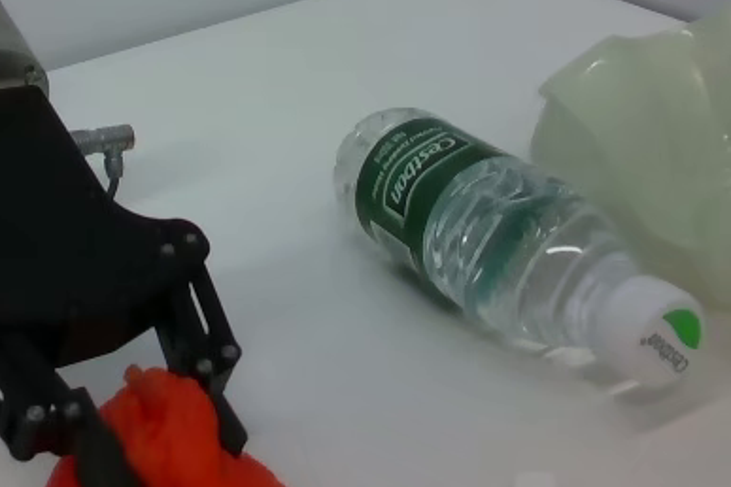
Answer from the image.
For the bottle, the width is fifty-nine millimetres.
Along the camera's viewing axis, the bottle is three hundred ninety millimetres out.
